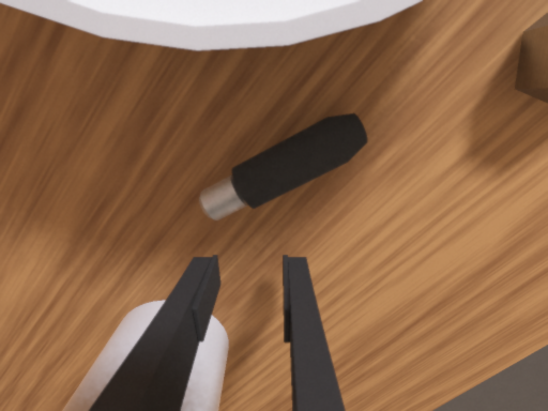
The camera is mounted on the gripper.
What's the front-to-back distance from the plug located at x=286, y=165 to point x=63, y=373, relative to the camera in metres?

Approximately 0.051 m.

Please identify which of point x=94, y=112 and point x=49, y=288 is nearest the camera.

Point x=94, y=112.

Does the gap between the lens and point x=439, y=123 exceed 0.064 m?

Yes.

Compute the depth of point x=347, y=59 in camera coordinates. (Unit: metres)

Approximately 0.074 m.

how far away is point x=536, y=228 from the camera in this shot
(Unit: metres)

Approximately 0.096 m.

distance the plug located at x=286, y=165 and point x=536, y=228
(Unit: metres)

Approximately 0.100 m.

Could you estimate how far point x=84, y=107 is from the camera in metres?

Approximately 0.078 m.

